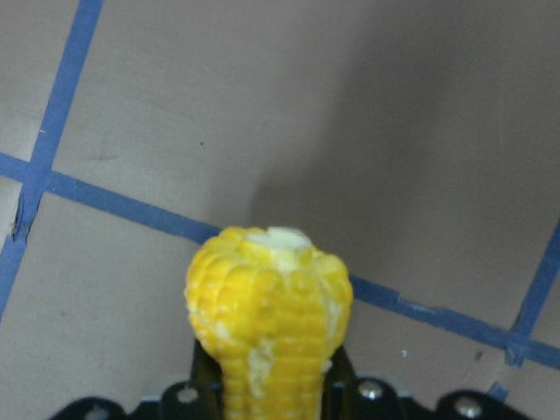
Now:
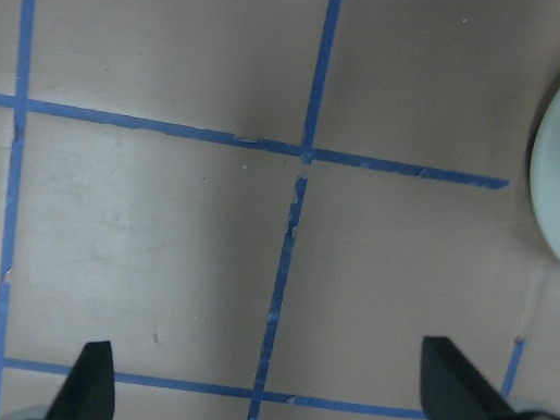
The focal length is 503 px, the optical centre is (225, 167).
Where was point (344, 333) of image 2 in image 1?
out of view
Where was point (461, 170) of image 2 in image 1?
out of view
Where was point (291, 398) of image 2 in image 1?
out of view
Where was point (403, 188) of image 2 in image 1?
out of view
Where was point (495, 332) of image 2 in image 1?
out of view
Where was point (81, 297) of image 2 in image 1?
out of view
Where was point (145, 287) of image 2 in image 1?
out of view
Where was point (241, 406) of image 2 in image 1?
out of view
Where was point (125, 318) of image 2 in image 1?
out of view
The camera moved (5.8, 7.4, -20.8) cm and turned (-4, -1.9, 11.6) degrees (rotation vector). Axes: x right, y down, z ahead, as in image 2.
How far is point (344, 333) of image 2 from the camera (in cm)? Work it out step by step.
Same point in image 1: out of view, so can't triangulate
Estimated depth ~ 49.0 cm
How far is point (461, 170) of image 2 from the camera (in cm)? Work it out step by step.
Same point in image 1: out of view, so can't triangulate
Estimated depth ~ 46.1 cm
